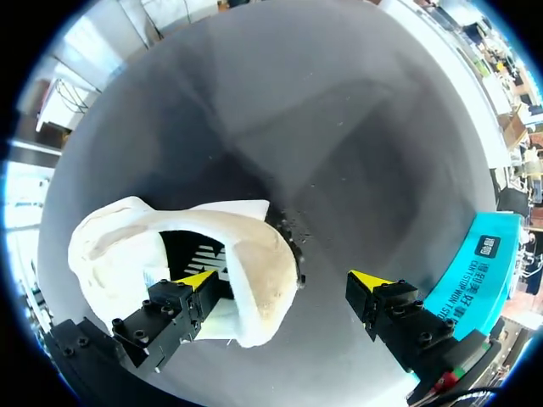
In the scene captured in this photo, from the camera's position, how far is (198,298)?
7.5 cm

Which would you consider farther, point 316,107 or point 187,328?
point 316,107

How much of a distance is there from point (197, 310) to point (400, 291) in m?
0.100

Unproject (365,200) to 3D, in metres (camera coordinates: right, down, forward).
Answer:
(0.093, -0.009, 0.189)

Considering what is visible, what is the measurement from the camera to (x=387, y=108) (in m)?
0.193

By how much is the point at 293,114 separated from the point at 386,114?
0.447ft

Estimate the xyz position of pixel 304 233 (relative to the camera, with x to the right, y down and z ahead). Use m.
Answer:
(0.021, 0.026, 0.181)

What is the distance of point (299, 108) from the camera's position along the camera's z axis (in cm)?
17.8

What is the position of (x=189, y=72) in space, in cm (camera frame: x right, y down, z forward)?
(-12.4, -17.9, 15.9)

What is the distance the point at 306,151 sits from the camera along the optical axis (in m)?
0.179

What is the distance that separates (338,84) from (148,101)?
0.255m

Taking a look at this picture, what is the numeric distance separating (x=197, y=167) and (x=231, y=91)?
0.098 meters

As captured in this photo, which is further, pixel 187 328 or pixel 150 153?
pixel 150 153

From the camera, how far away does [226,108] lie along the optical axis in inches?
6.61

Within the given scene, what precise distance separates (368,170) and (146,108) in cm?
29.4

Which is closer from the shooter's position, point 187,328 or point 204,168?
point 187,328

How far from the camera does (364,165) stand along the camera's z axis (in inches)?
7.41

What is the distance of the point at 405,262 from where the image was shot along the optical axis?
0.200m

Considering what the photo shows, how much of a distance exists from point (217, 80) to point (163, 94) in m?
0.076

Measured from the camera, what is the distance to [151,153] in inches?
6.20

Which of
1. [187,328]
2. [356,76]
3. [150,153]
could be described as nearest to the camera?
[187,328]

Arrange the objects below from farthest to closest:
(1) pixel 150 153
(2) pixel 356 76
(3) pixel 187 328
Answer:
(2) pixel 356 76 > (1) pixel 150 153 > (3) pixel 187 328

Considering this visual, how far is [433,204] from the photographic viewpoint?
0.206 metres
